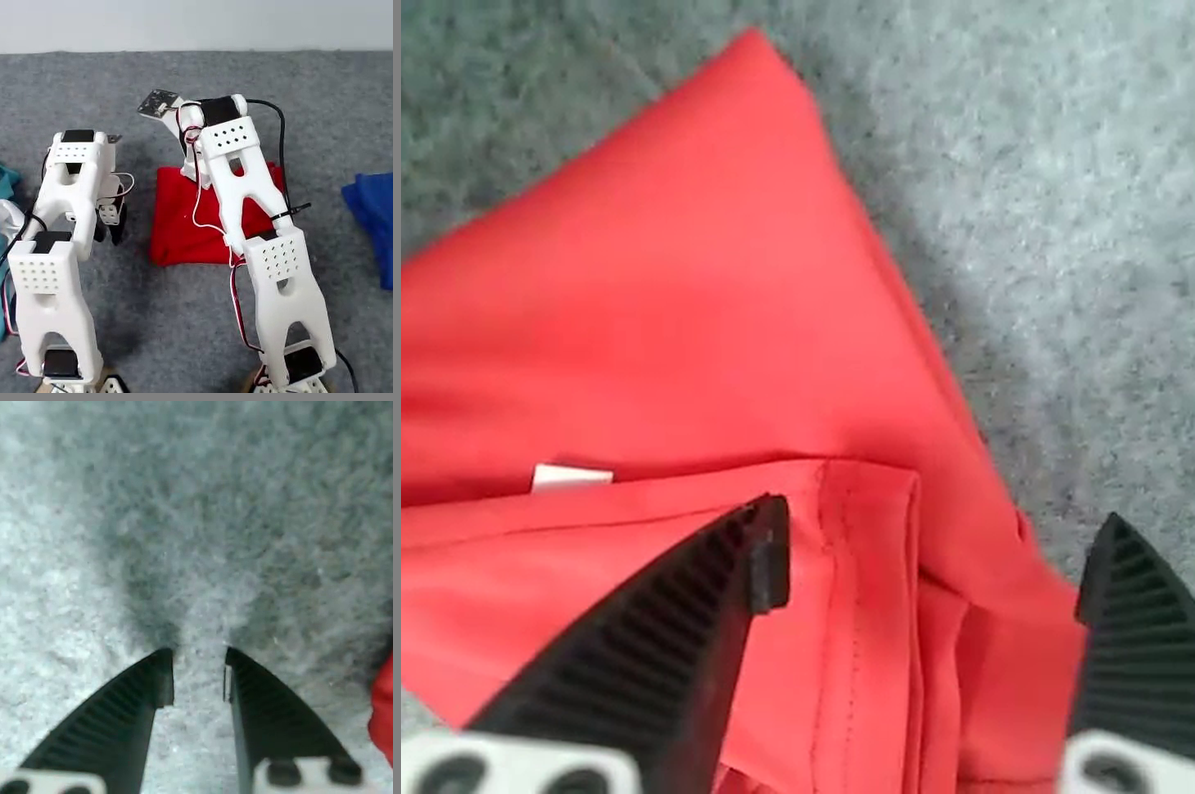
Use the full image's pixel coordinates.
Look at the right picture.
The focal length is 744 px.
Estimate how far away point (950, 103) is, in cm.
13.9
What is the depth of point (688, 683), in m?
0.09
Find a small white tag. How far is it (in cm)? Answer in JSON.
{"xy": [568, 480], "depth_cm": 14.5}
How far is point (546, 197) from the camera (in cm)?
12.9
